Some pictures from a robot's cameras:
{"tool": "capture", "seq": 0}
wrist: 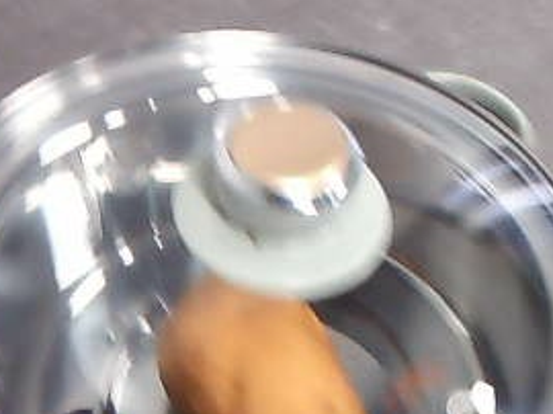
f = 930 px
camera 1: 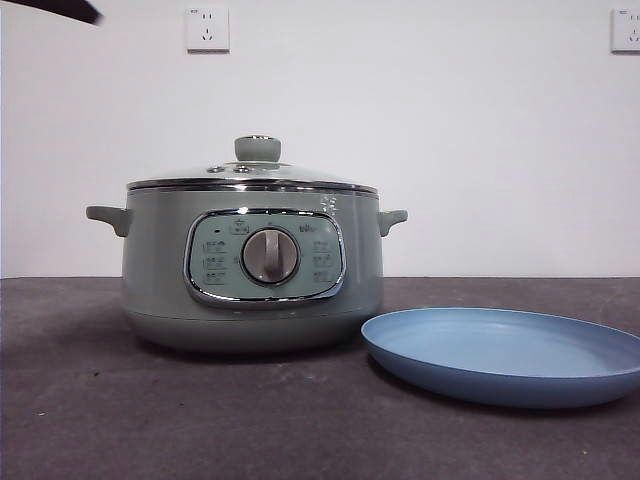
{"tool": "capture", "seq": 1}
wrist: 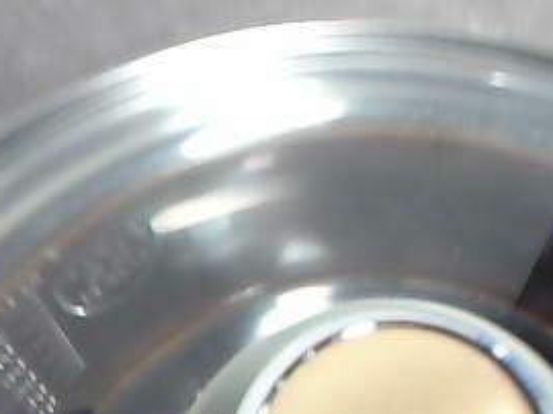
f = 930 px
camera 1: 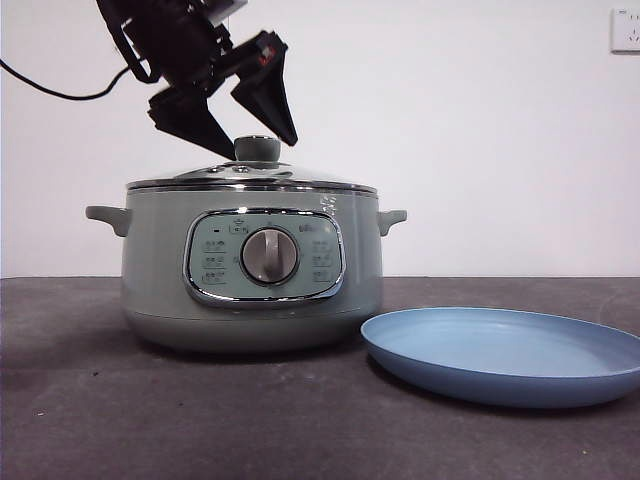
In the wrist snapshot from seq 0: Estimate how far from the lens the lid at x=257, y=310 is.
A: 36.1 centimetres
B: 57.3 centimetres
A

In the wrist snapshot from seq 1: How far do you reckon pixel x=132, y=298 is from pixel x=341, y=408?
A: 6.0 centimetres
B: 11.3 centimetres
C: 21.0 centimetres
B

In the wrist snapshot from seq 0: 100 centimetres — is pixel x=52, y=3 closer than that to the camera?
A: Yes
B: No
A

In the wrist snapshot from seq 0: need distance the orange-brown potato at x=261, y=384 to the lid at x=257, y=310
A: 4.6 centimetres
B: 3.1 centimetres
B

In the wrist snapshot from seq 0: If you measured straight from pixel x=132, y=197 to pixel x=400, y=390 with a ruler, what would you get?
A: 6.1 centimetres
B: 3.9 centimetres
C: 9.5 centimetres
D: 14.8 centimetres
D

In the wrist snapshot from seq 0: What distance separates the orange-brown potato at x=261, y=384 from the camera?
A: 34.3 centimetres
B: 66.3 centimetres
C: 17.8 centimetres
A

